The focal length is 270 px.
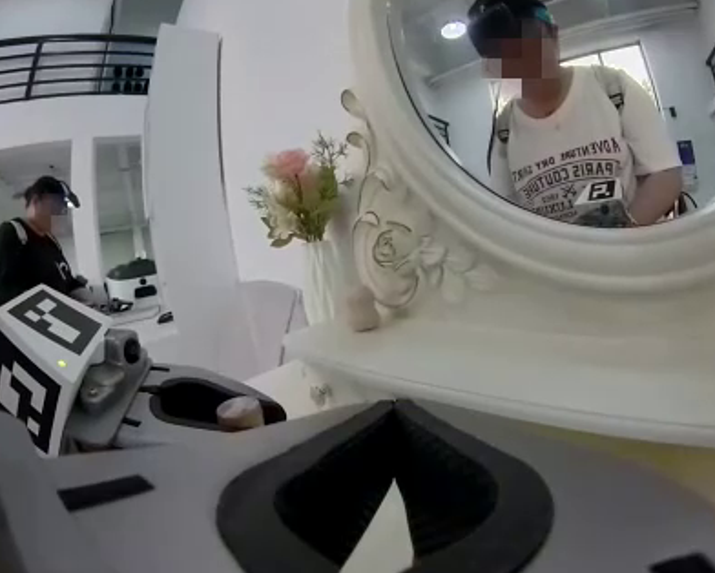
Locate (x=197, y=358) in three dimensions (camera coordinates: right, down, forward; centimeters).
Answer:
(-57.7, 26.2, 93.4)

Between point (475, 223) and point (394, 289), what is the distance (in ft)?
0.466

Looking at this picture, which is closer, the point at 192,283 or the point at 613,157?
the point at 613,157

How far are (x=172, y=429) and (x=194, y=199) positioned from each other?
3.166 ft

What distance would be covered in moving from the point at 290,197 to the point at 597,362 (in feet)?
1.353

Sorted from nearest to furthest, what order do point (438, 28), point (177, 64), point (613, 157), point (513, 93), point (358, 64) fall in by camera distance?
point (613, 157) → point (513, 93) → point (438, 28) → point (358, 64) → point (177, 64)

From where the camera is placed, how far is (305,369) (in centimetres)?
35.3

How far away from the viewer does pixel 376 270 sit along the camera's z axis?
1.225 feet

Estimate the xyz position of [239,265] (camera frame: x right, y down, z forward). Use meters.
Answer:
(-0.429, -0.072, 0.979)

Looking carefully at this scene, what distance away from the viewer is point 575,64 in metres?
0.163

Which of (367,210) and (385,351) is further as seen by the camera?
(367,210)

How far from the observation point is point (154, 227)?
81.8cm

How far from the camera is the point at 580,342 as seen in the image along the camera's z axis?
199mm

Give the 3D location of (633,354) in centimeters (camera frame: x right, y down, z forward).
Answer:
(22.4, 6.2, 15.9)

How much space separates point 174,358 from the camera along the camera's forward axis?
2.888 feet

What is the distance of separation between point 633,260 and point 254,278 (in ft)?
2.986

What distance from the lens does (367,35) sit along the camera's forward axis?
28.2cm

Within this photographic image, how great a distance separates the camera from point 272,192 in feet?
1.306

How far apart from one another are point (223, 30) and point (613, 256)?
141.2cm

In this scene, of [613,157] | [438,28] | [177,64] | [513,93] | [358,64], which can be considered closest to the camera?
[613,157]

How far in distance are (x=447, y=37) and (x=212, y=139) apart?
96.8 cm

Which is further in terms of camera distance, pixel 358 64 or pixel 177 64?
pixel 177 64

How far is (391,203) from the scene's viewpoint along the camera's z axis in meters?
0.333
